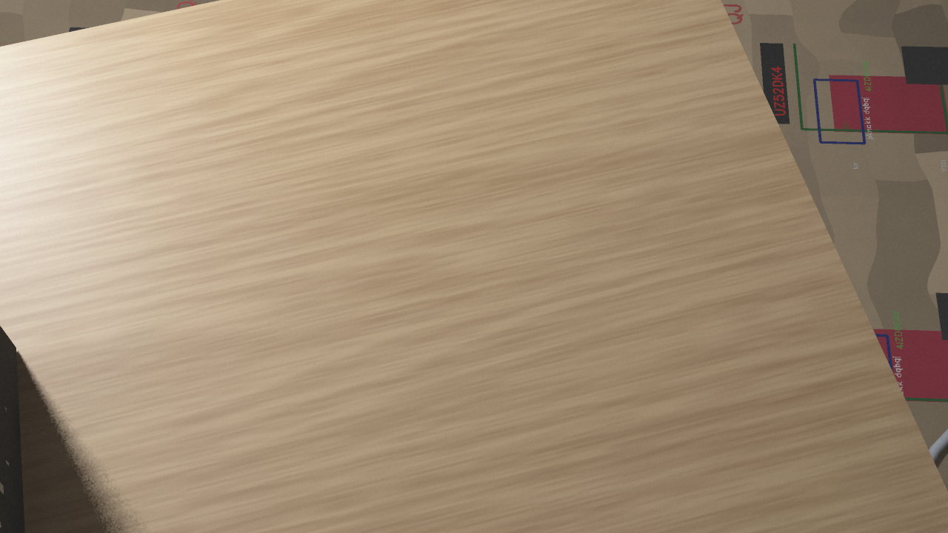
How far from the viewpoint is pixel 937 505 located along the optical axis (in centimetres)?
35.8

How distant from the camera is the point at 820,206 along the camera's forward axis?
0.964 meters

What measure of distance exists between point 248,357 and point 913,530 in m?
0.190

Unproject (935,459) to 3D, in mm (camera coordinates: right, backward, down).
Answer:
(298, -860, 125)

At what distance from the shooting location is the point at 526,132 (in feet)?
1.384

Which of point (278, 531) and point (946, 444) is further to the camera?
point (946, 444)

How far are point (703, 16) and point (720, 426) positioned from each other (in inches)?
5.80

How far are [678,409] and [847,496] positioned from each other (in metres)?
0.051

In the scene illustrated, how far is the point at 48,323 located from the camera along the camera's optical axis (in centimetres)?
39.2

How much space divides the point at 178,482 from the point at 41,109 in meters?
0.141

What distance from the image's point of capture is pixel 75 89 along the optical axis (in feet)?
1.427

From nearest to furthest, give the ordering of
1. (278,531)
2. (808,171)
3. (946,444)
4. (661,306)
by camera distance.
(278,531) < (661,306) < (946,444) < (808,171)

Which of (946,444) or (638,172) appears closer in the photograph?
(638,172)

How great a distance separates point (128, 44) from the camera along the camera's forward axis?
444mm

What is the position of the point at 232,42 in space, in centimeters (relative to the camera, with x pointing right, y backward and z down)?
(-8.1, -44.3, -7.5)

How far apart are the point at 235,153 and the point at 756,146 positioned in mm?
164

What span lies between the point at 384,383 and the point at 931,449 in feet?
1.925

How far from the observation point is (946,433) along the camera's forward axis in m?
0.868

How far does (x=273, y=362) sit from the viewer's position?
0.384 metres

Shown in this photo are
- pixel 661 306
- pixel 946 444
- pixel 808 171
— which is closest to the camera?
pixel 661 306

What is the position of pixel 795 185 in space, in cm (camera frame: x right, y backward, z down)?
(9.9, -41.0, -2.5)

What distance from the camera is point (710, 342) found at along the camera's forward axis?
0.384 meters
